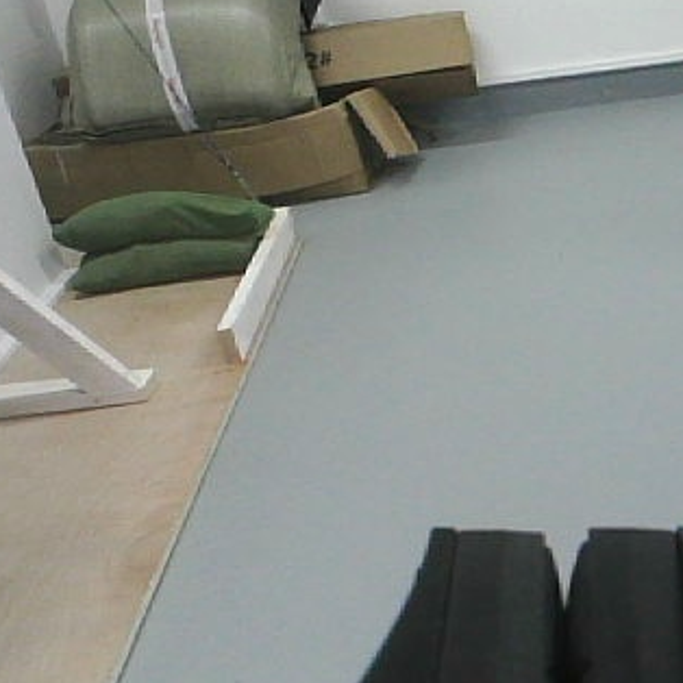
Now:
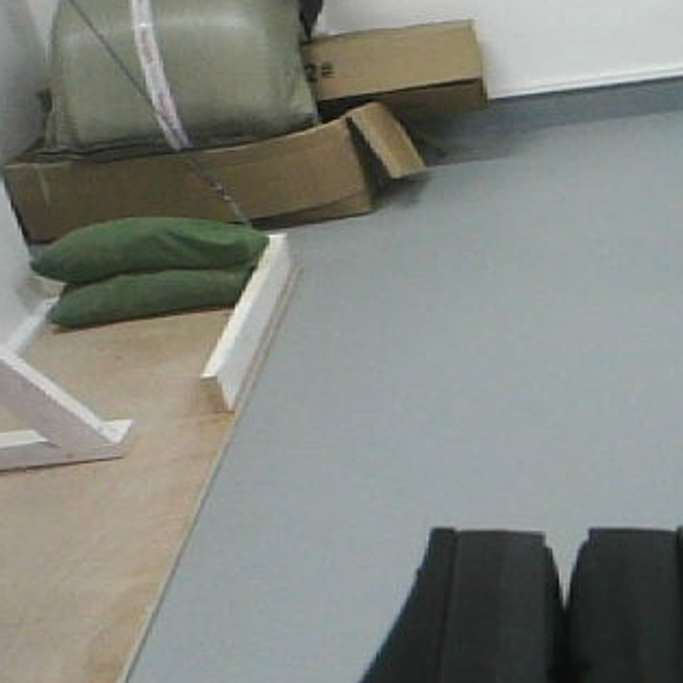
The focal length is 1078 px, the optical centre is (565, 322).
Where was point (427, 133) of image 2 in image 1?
[420, 119]
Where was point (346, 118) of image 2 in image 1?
[345, 102]
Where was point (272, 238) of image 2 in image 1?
[278, 211]
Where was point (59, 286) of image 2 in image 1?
[79, 255]
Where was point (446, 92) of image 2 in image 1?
[438, 78]
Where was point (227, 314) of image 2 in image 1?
[237, 278]
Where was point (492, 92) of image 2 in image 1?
[481, 79]
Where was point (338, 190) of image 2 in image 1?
[338, 169]
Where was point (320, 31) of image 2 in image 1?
[320, 22]
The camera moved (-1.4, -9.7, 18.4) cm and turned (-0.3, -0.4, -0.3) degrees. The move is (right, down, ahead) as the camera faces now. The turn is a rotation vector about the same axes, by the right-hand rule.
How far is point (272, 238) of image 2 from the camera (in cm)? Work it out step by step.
In image 1: (278, 211)
Lens distortion: small
With the camera's turn undone = (278, 211) rotated by (0.3, 0.4, 0.3) degrees = (286, 204)
Parallax in y = 204 − 238 = -34 px
Pixels from centre = 204 − 322 = -118 px
Depth = (focal length × move down − pixels from centre × move ahead) ÷ parallax = (1078 × (-9.7) − (-118) × 18.4) ÷ (-34) = (-10456.6 − (-2171.2)) ÷ (-34) = -8285.4 ÷ (-34) = 243.7 cm
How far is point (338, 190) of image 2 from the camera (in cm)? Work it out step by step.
In image 1: (338, 169)
Lens distortion: small
With the camera's turn undone = (338, 169) rotated by (0.3, 0.4, 0.3) degrees = (346, 162)
Parallax in y = 162 − 190 = -28 px
Pixels from centre = 162 − 322 = -160 px
Depth = (focal length × move down − pixels from centre × move ahead) ÷ parallax = (1078 × (-9.7) − (-160) × 18.4) ÷ (-28) = (-10456.6 − (-2944)) ÷ (-28) = -7512.6 ÷ (-28) = 268.3 cm
